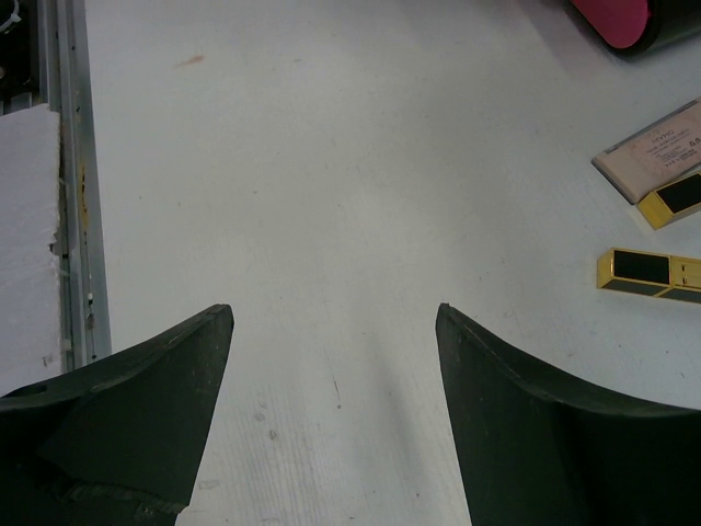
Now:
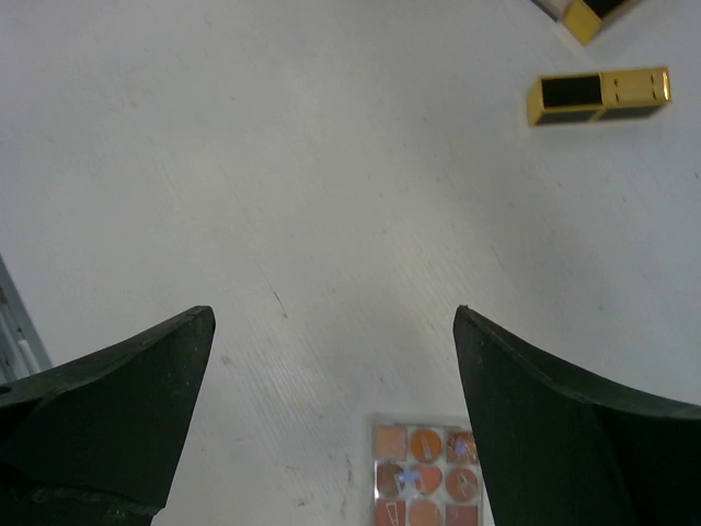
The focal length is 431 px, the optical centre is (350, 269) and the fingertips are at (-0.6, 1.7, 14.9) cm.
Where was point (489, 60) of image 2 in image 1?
[567, 224]
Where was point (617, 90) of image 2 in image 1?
[684, 274]
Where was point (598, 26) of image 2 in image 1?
[670, 218]
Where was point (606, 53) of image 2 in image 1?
[675, 241]
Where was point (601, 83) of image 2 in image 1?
[670, 266]
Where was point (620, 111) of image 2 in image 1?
[686, 293]
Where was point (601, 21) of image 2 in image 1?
[673, 214]
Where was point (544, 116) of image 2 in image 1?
[613, 282]
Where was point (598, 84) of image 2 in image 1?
[667, 266]
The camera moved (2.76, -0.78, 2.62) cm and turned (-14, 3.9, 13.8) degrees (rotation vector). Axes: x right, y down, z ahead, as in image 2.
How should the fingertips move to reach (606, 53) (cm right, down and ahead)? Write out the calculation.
Same point in image 1: (675, 241)
Lens distortion: small
Corrected for the turn = (675, 241) rotated by (14, -3.9, -13.8) degrees = (623, 59)
Disparity in x = 623 - 606 = 17 px
Pixels from centre = 623 - 350 = 273 px
Depth = (focal length * move right - pixels from centre * move ahead) / disparity = (431 * 2.76 - 273 * 2.62) / 17 = (1189.56 - 715.26) / 17 = 474.3 / 17 = 27.9 cm
Right of the camera: about 16.8 cm
Down from the camera: about -14.2 cm
From the fingertips = (right, down, depth) - fingertips = (16.8, -14.2, 27.9) - (-0.6, 1.7, 14.9) = (17.4, -15.9, 13.0) cm
Between the fingers? no
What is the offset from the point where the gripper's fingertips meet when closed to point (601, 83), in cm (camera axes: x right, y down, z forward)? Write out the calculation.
Same point in image 1: (670, 266)
Lens distortion: small
Corrected for the turn = (670, 266) rotated by (14, -3.9, -13.8) degrees = (620, 87)
Disparity in x = 620 - 601 = 19 px
Pixels from centre = 620 - 350 = 270 px
Depth = (focal length * move right - pixels from centre * move ahead) / disparity = (431 * 2.76 - 270 * 2.62) / 19 = (1189.56 - 707.4) / 19 = 482.16 / 19 = 25.4 cm
Right of the camera: about 15.0 cm
Down from the camera: about -11.1 cm
From the fingertips = (right, down, depth) - fingertips = (15.0, -11.1, 25.4) - (-0.6, 1.7, 14.9) = (15.6, -12.8, 10.5) cm
Between the fingers? no
